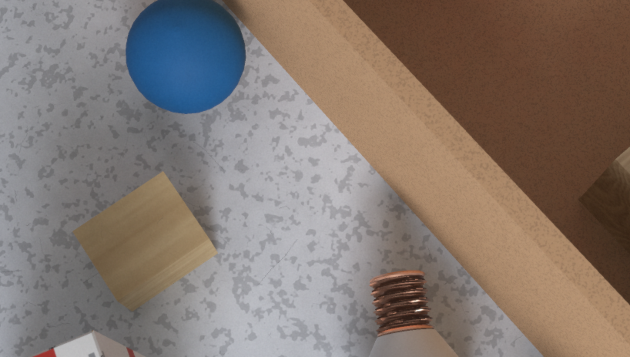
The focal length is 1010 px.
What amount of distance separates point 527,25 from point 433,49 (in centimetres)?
4.9

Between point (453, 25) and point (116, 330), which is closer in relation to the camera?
point (116, 330)

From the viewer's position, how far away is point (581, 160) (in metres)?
0.488

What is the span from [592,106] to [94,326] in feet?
0.861

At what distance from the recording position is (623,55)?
0.501m

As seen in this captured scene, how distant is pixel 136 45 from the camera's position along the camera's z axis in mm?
460

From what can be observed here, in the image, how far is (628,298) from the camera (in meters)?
0.470

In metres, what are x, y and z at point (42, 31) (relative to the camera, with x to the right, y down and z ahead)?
(-0.139, -0.075, 0.517)

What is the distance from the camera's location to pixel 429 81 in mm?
501

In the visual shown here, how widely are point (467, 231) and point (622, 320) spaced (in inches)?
3.55

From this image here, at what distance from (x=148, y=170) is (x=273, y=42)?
0.088 m

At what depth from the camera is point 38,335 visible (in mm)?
475

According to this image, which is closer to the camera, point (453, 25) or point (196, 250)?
point (196, 250)

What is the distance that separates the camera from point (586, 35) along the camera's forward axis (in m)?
0.505

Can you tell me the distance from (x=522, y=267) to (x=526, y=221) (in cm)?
3.9

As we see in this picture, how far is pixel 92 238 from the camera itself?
0.453m

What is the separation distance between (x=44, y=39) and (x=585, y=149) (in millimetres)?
276

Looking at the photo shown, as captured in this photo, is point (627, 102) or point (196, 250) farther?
point (627, 102)

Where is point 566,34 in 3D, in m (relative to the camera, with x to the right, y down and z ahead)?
(0.126, -0.072, 0.505)

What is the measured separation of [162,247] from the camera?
0.451m

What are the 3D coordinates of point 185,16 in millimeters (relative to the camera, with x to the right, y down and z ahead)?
(-59, -73, 456)
